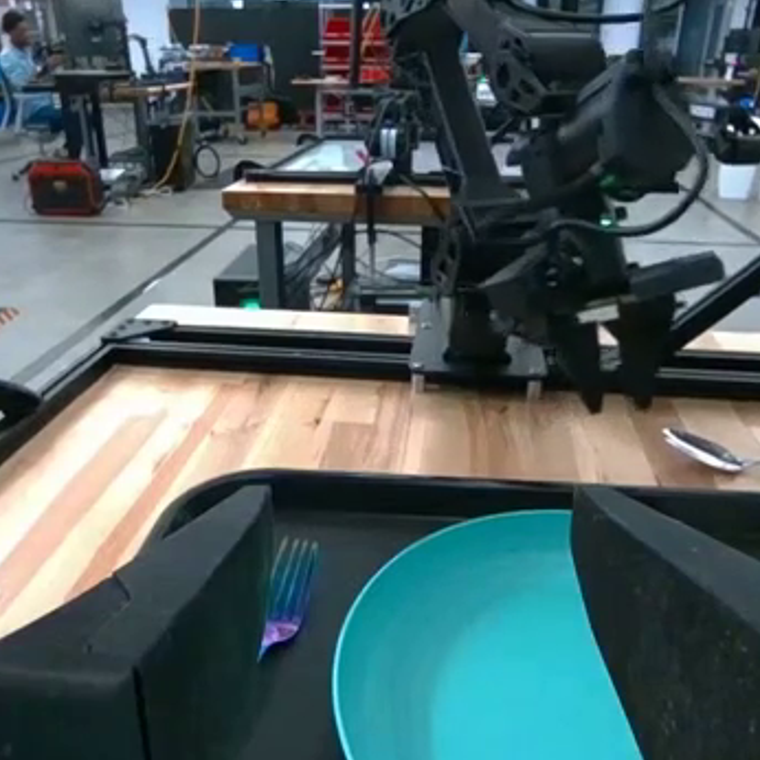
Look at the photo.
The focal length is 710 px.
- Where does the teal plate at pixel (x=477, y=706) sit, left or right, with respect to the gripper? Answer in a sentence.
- To line up with the teal plate at pixel (x=477, y=706), the gripper must shift right.
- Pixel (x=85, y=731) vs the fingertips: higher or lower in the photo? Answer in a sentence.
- In the photo, pixel (x=85, y=731) appears lower than the fingertips.
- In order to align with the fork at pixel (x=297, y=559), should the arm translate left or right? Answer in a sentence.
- To grasp the fork at pixel (x=297, y=559), the jaws have to slide left.
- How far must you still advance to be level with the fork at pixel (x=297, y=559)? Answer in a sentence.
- The fingertips would draw level with the fork at pixel (x=297, y=559) after a forward move of 27.9 centimeters.
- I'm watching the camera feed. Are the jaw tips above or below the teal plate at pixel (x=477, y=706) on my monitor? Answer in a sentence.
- The jaw tips appear above the teal plate at pixel (x=477, y=706) in the image.
